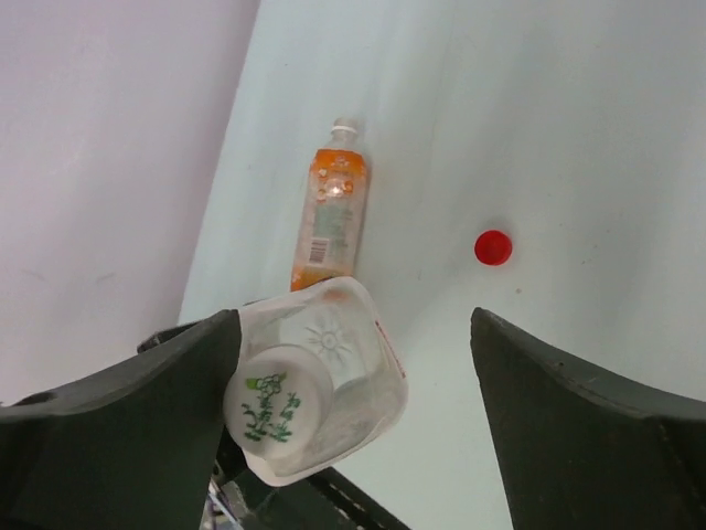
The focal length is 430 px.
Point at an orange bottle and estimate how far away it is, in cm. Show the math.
Location: (337, 190)
Edge pixels: (305, 202), (363, 211)
Size in pixels = sqrt((363 - 305)**2 + (211 - 202)**2) = 59 px
True size ~ 6.9 cm
Distance = focal length * true size / size in pixels = 430 * 6.9 / 59 = 50.3 cm
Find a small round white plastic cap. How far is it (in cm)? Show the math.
Location: (278, 400)
Edge pixels: (246, 451), (307, 350)
Size in pixels = sqrt((307 - 246)**2 + (451 - 350)**2) = 118 px
True size ~ 3.3 cm
Distance = focal length * true size / size in pixels = 430 * 3.3 / 118 = 12.0 cm
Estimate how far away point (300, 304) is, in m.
0.167
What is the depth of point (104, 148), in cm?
68.1
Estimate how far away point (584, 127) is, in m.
0.361
